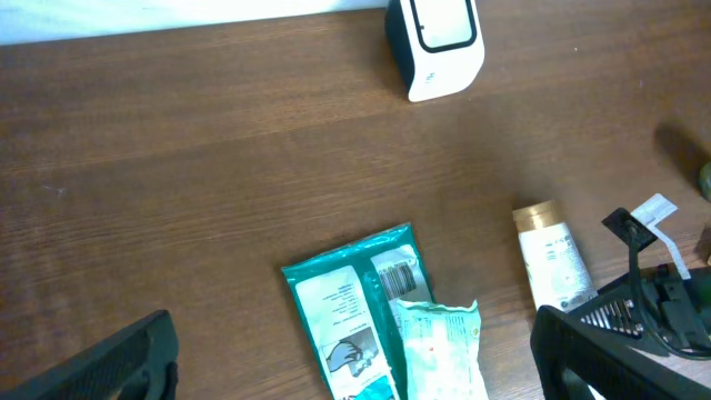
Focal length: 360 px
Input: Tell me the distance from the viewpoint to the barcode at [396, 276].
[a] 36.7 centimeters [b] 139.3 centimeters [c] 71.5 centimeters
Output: [a] 36.7 centimeters
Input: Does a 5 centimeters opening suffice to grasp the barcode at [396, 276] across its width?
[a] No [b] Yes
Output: [b] Yes
